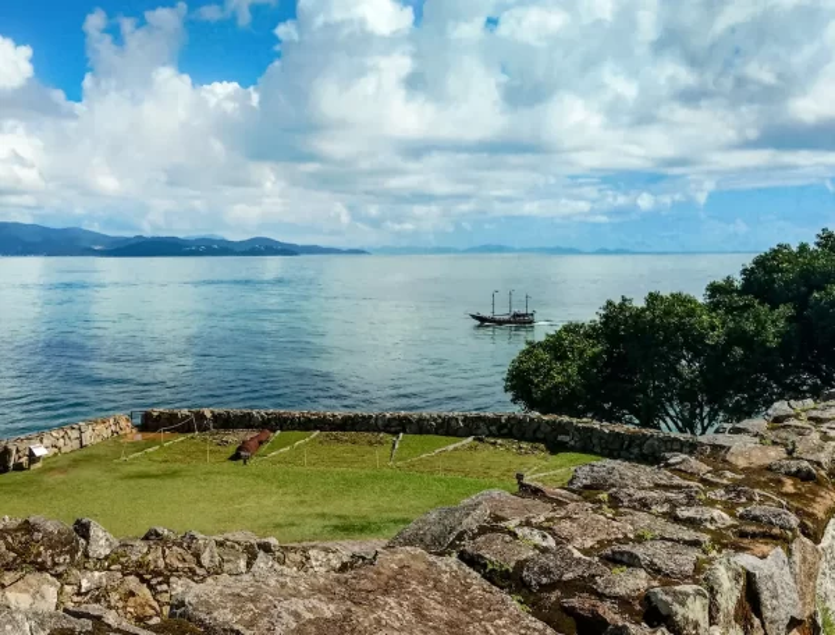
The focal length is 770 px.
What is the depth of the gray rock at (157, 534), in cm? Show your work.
Endpoints: (143, 534), (177, 534)
Physical span ≈ 30.2 cm
Span in pixels = 177 - 143 = 34 px
Depth = focal length · physical span / span in pixels = 770 · 30.2 / 34 = 683.9 cm
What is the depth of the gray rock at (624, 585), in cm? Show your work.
Endpoints: (595, 579), (649, 585)
Physical span ≈ 32.0 cm
Span in pixels = √((649 - 595)² + (585 - 579)²) = 54 px
Depth = focal length · physical span / span in pixels = 770 · 32.0 / 54 = 456.3 cm
